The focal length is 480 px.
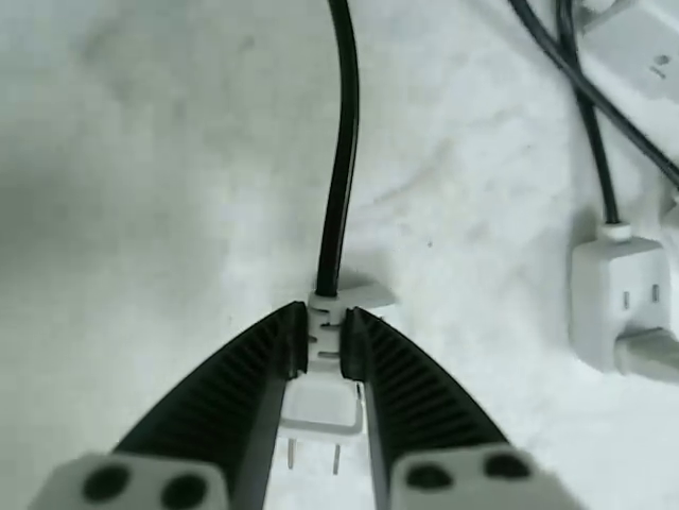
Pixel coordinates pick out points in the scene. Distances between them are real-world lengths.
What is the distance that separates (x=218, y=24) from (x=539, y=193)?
122 millimetres

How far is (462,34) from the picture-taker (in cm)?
15.9

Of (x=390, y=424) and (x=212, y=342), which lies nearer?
(x=390, y=424)

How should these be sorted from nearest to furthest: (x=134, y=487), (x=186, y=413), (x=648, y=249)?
(x=134, y=487) < (x=186, y=413) < (x=648, y=249)

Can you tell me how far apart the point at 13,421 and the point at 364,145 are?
0.15 metres

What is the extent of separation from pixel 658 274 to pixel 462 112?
8.8 cm

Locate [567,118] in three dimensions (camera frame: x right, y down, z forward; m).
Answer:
(0.077, -0.049, 0.171)

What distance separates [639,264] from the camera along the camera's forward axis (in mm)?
164

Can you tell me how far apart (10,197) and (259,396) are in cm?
11.0

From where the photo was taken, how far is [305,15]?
0.15 metres

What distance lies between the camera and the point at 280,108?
15.4cm

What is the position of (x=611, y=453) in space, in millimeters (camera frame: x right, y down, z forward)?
(110, 83, 202)

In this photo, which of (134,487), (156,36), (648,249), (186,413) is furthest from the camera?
(648,249)

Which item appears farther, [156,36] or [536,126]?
[536,126]

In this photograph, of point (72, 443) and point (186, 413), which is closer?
point (186, 413)

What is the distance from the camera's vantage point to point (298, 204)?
0.16m

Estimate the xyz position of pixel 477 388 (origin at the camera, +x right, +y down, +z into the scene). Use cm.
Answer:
(4.9, 5.1, 18.6)

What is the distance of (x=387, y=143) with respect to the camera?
16.2 centimetres

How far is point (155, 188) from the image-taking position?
15.3cm

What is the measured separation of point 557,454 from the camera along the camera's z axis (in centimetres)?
19.8

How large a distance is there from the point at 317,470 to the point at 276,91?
0.451ft

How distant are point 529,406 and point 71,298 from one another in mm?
172

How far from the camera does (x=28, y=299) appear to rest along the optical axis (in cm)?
15.4
